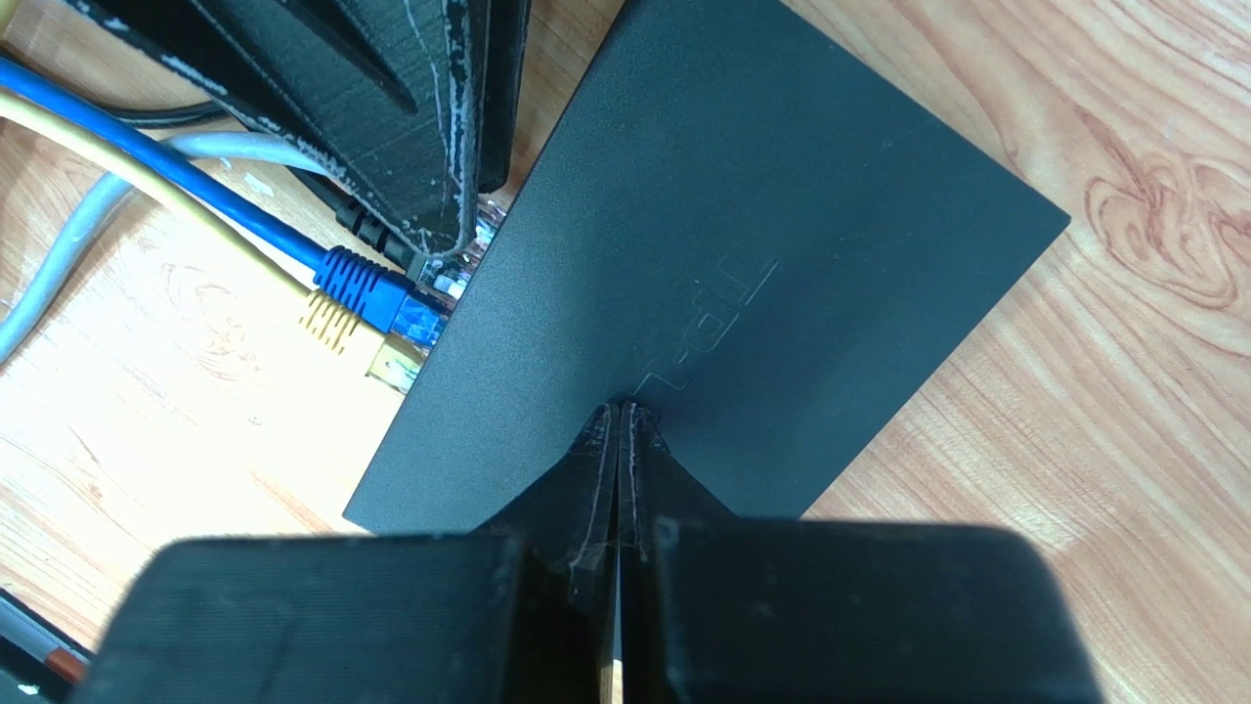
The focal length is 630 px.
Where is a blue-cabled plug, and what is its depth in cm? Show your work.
Location: (363, 285)
Opposite edges: (322, 259), (439, 334)
Size in the image = √((439 - 322)² + (334 - 259)²) = 139 px
True size ≈ 3.3 cm
Depth = focal length · true size / size in the image = 630 · 3.3 / 139 = 15.0 cm
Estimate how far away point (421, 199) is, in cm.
12.3
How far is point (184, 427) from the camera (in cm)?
20.9
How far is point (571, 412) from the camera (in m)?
0.151
